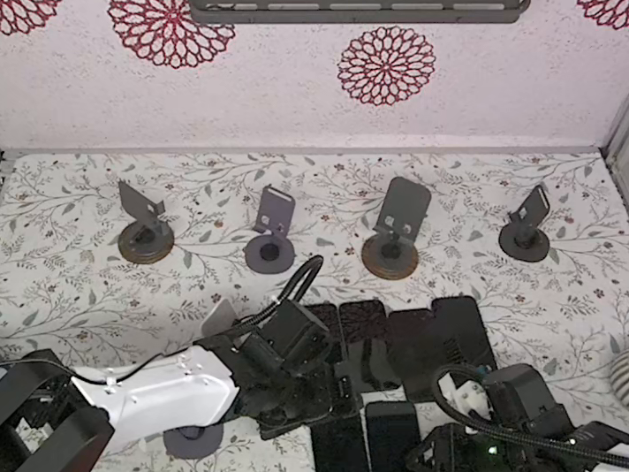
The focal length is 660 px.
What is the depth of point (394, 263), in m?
1.08
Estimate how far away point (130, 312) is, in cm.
102.5
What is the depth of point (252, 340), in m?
0.72
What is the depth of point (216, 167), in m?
1.23
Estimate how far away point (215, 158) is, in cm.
123.6
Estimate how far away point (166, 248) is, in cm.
109.6
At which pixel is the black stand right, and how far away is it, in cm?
(522, 239), 107.2 cm
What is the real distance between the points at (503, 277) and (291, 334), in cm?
50.4
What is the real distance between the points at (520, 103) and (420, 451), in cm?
69.3
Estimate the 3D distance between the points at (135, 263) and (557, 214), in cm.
73.2
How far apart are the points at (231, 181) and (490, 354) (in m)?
0.53
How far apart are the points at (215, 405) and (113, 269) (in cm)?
51.1
